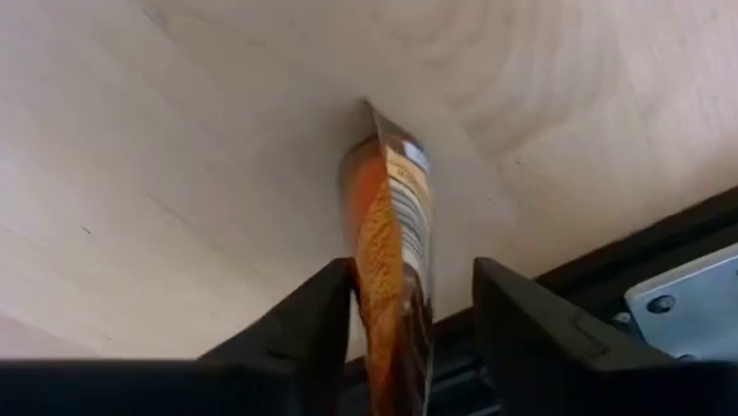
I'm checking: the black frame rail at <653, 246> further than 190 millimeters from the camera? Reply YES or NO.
NO
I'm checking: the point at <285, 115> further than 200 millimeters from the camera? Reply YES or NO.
NO
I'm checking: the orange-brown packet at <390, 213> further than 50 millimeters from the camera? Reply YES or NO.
YES
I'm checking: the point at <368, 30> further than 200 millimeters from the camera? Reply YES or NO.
NO
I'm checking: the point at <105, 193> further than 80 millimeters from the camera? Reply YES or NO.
YES
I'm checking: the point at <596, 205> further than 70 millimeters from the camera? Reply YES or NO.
YES
